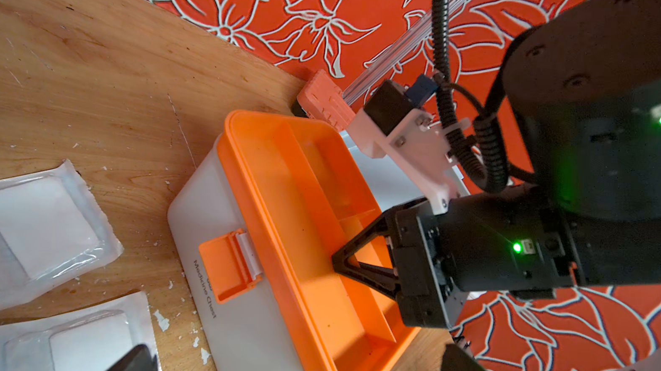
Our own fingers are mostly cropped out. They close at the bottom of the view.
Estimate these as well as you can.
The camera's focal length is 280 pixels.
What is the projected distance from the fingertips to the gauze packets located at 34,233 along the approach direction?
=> 5.1 inches.
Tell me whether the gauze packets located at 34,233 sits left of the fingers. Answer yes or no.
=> Yes.
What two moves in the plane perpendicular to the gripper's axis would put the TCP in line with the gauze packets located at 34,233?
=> Left by 8.4 inches, then down by 1.5 inches.
